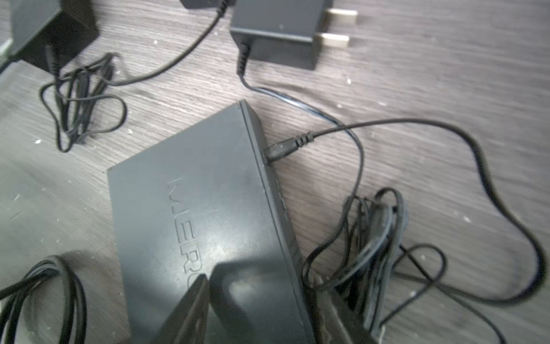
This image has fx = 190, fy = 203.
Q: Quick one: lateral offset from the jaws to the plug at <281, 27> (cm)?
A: 1.2 cm to the right
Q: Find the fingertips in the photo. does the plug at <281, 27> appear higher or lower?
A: higher
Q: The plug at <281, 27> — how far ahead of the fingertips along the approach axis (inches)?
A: approximately 2.8 in
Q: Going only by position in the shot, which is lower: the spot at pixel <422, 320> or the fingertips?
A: the spot at pixel <422, 320>
